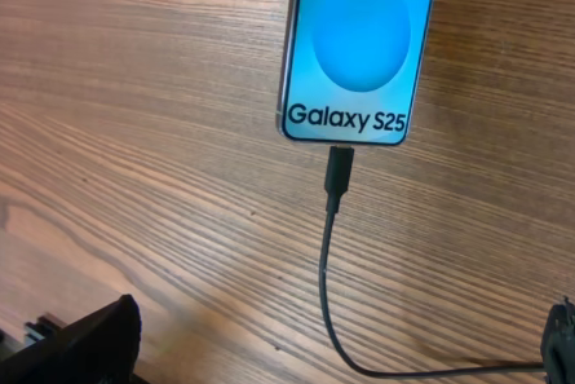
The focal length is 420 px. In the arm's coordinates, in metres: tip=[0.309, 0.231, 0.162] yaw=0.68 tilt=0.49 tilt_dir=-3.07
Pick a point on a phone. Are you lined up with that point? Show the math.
Phone: at (355, 32)
Spot straight below the gripper: (458, 188)
Gap right in the image ≈ -0.036 m
Gap up in the image ≈ 0.081 m
Image right, in the arm's axes = (cos(yaw), sin(yaw)) = (cos(0.68), sin(0.68)) = (0.778, 0.629)
Image up, in the arm's axes = (-sin(yaw), cos(yaw)) = (-0.629, 0.778)
Move = gap right × image right + gap up × image up = -0.036 × (0.778, 0.629) + 0.081 × (-0.629, 0.778) = (-0.079, 0.040) m
Target = tip + move = (0.309, 0.231) + (-0.079, 0.040) = (0.230, 0.271) m
Distance to move = √((-0.079)² + 0.040²) = 0.089 m
Lined up (within 0.02 m)? 0.089 ≥ 0.02, so no
